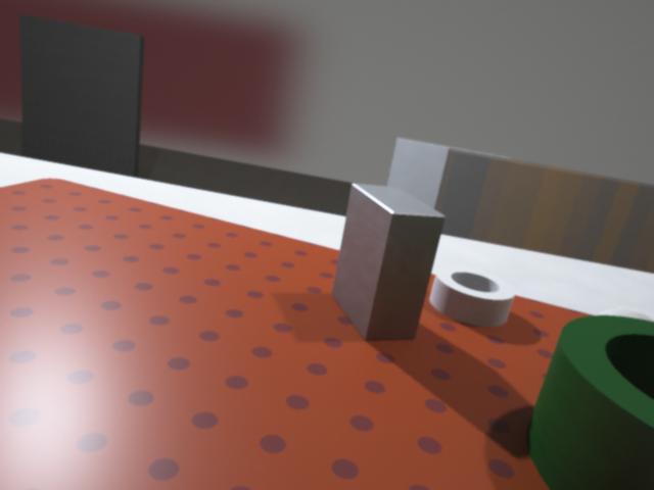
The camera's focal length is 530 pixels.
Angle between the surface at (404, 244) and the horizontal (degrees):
90
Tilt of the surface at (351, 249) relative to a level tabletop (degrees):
90
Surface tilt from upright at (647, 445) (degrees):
0
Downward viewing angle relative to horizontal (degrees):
19
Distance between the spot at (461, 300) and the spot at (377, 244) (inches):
3.3
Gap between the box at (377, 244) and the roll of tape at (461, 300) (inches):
1.4
